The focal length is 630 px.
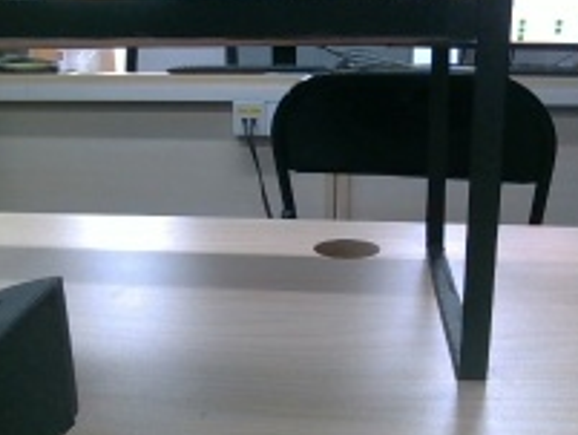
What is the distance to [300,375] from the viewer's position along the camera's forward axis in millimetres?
286

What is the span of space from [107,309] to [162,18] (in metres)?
0.182

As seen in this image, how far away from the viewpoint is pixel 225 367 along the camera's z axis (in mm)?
295

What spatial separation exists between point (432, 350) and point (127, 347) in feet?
0.509

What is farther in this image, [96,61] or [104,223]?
[96,61]

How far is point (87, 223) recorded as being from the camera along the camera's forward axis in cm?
56.9

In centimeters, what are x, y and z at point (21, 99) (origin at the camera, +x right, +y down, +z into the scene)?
(-67.5, -29.6, 162.4)

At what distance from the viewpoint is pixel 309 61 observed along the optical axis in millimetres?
2003

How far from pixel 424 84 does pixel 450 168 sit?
0.412ft

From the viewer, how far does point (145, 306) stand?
0.374m

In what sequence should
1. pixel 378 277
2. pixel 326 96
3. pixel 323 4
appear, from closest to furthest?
pixel 323 4 → pixel 378 277 → pixel 326 96

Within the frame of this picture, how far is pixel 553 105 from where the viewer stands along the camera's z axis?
1.449m

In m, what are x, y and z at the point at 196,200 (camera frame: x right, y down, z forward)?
(-0.240, -0.043, 1.663)

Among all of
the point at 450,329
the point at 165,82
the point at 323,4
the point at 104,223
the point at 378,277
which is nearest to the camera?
the point at 323,4

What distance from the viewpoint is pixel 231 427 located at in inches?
9.64

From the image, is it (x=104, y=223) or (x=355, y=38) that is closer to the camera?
(x=355, y=38)

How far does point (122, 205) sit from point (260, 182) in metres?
0.374

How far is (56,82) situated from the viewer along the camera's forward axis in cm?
160.3

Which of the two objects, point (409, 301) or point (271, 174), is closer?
point (409, 301)

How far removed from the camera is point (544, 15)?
175.1 cm

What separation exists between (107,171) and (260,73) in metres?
0.471

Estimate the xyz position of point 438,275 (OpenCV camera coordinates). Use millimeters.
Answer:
(99, 39, 412)

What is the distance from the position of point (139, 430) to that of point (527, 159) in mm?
792
